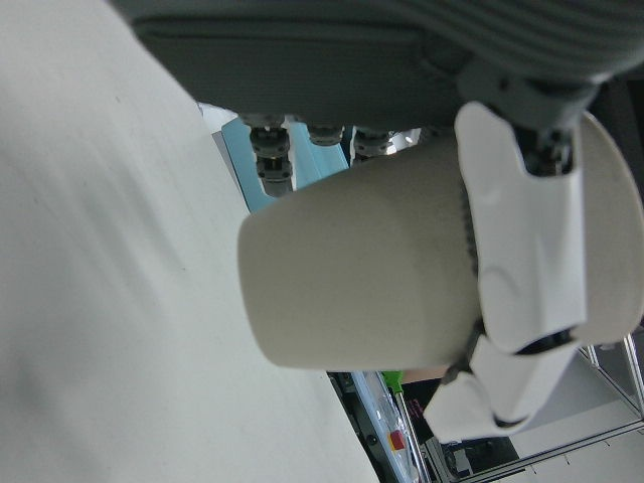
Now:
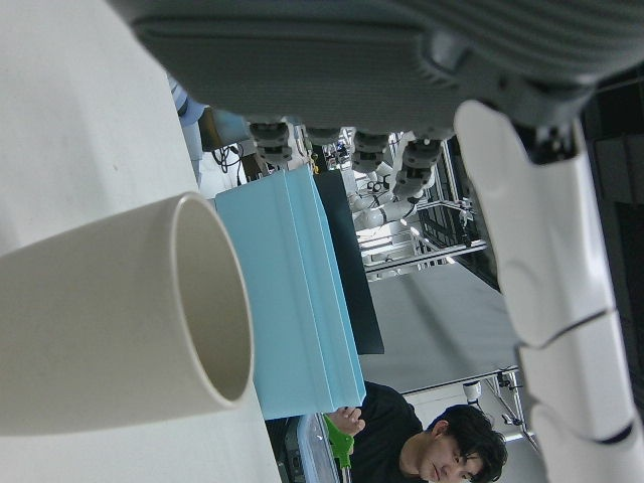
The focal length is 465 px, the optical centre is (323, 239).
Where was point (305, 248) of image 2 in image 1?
[322, 165]
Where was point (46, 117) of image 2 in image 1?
[32, 45]
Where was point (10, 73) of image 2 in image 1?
out of view
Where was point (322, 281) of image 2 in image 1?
hidden
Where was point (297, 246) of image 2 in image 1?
[314, 164]
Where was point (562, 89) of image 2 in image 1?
on the gripper
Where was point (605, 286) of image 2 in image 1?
on the gripper
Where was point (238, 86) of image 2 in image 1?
on the gripper
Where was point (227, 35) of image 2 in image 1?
on the gripper
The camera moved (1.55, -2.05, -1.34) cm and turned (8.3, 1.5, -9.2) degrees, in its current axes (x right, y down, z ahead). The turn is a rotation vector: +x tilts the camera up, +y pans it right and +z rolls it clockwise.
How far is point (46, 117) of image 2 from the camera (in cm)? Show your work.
In image 1: (32, 45)
Lens distortion: small
Corrected for the turn = (32, 45) rotated by (-8.3, -1.5, 9.2) degrees = (60, 75)
Disparity in y = 75 - 117 = -42 px
Pixels from centre = 75 - 239 = -164 px
Depth = (focal length × move down - pixels from centre × move ahead) / disparity = (465 × (-2.05) - (-164) × (-1.34)) / (-42) = (-953.25 - 219.76) / (-42) = -1173.01 / (-42) = 27.9 cm
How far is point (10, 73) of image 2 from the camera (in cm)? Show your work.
In image 1: out of view, so can't triangulate
Depth by eye ≈ 25.5 cm
